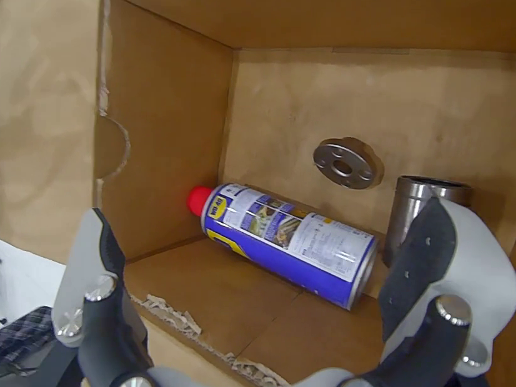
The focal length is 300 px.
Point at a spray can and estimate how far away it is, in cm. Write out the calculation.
Pixel: (289, 244)
Edge pixels: (263, 268), (296, 205)
Span in the image = sqrt((296 - 263)^2 + (268 - 205)^2) = 71 px
Real span: about 6.4 cm
Depth = focal length * real span / span in the image = 300 * 6.4 / 71 = 27.0 cm
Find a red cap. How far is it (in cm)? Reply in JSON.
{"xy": [197, 198], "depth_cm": 32.9}
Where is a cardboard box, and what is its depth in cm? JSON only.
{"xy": [433, 1], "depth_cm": 14.6}
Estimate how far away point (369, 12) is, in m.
0.176
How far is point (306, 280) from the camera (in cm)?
24.8
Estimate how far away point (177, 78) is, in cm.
27.9
